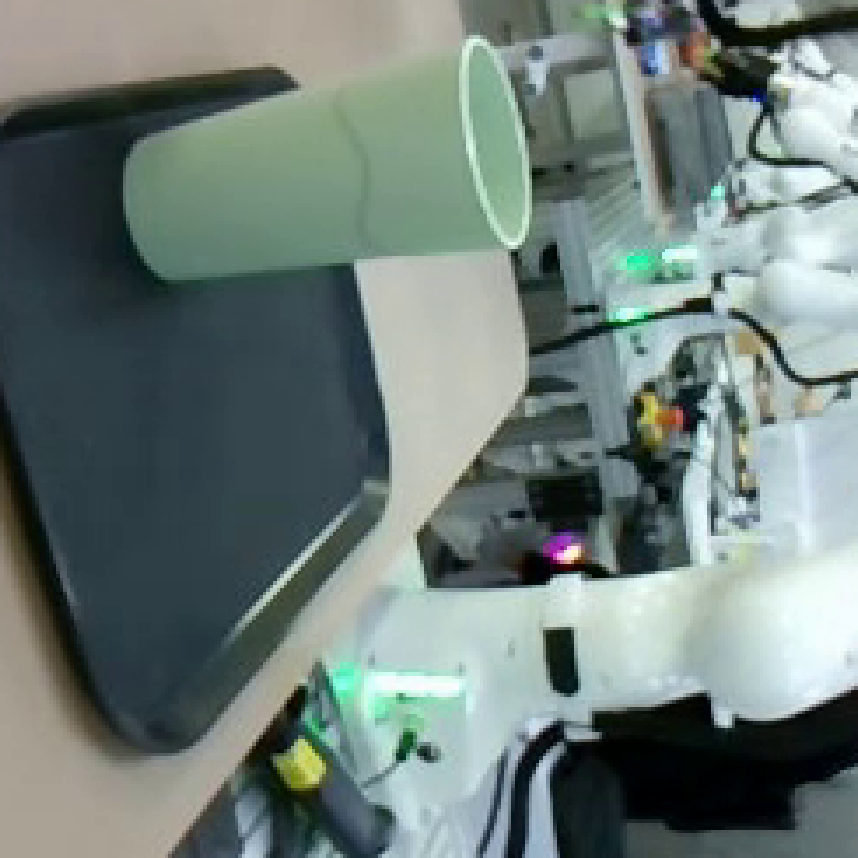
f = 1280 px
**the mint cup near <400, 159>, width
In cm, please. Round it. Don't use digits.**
Seven centimetres

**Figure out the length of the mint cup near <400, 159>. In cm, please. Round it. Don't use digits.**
Seventeen centimetres

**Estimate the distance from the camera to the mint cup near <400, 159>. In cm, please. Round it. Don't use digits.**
Forty-seven centimetres

